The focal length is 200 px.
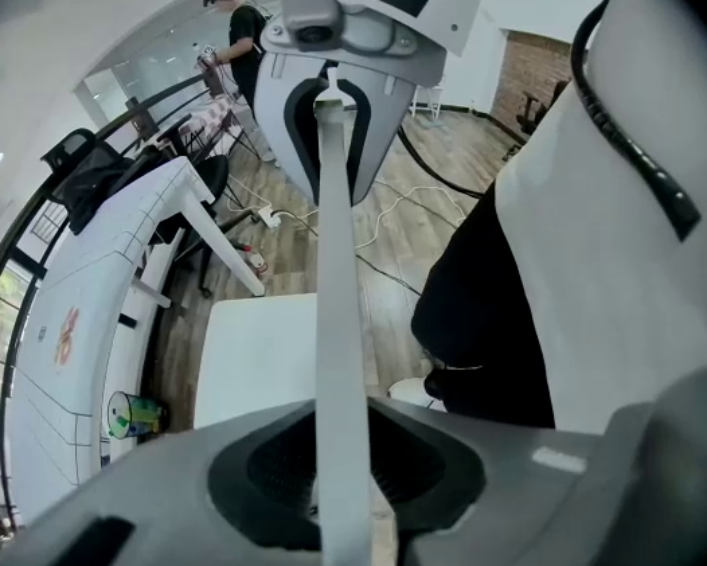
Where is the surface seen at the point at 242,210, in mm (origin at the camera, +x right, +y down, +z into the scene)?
(-852, -586, 1432)

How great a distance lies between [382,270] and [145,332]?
143.6cm

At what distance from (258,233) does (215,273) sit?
39.2cm

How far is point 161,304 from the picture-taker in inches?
37.59

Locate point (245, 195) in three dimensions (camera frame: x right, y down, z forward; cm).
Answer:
(-89.2, -75.6, 152.8)

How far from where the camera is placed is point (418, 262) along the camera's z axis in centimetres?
111.3

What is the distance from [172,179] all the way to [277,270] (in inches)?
29.68

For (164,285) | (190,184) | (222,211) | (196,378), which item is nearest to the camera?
(190,184)

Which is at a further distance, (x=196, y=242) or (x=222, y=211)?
(x=222, y=211)

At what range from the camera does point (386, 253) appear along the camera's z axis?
1.15m

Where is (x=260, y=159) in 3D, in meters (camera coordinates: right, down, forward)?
(-0.944, -1.320, 1.859)

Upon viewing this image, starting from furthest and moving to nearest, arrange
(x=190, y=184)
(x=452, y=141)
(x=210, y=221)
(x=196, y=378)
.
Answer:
(x=452, y=141) > (x=196, y=378) > (x=210, y=221) > (x=190, y=184)

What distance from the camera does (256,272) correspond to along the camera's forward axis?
111.0 centimetres

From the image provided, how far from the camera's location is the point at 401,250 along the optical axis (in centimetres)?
115.8

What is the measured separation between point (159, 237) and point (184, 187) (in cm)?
42.3

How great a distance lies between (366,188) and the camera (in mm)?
156

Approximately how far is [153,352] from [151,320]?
20.2 cm

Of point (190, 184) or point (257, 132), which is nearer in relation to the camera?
point (190, 184)

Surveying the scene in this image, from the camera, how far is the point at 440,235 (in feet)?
3.97

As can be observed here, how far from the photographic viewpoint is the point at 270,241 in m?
1.24

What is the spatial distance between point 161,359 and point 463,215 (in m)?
2.12

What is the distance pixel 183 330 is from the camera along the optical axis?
943 mm

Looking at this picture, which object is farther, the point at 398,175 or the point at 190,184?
the point at 398,175
